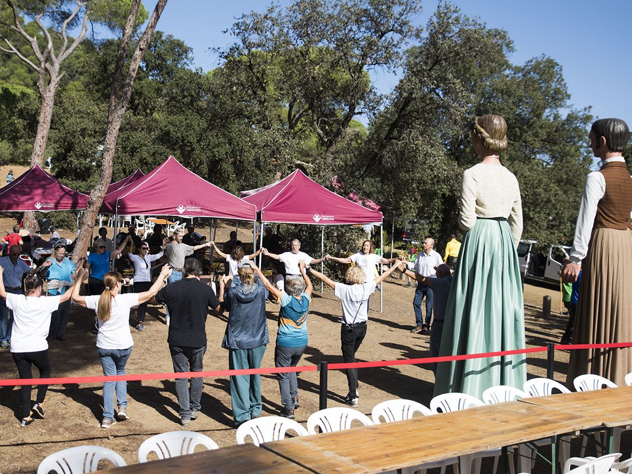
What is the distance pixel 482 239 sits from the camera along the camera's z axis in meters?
6.05

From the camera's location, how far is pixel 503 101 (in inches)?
1145

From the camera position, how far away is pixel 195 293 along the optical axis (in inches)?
257

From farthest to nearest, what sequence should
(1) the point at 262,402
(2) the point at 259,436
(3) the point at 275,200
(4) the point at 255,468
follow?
(3) the point at 275,200 > (1) the point at 262,402 > (2) the point at 259,436 > (4) the point at 255,468

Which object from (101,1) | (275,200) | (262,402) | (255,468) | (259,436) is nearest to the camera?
(255,468)

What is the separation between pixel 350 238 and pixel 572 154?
700 inches

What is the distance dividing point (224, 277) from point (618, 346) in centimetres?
632

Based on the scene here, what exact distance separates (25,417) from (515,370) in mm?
4950

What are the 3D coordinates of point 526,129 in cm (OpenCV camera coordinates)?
(953, -490, 2937)

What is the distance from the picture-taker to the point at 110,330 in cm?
634

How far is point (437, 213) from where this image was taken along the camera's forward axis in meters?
25.4

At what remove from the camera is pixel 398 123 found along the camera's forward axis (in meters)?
18.8

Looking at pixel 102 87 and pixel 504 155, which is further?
pixel 102 87

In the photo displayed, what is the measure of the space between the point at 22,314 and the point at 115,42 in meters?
30.0

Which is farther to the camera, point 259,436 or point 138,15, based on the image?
point 138,15

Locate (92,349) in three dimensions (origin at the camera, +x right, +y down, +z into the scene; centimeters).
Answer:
(-353, 178, 966)

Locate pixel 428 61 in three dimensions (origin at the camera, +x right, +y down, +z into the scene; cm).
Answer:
(317, -500, 1822)

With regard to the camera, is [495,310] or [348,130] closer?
[495,310]

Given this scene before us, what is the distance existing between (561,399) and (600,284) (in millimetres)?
1514

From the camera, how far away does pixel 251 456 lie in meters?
3.48

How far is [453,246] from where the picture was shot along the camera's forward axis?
1569 cm

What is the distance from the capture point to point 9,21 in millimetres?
23435

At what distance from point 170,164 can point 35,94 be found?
73.7 ft
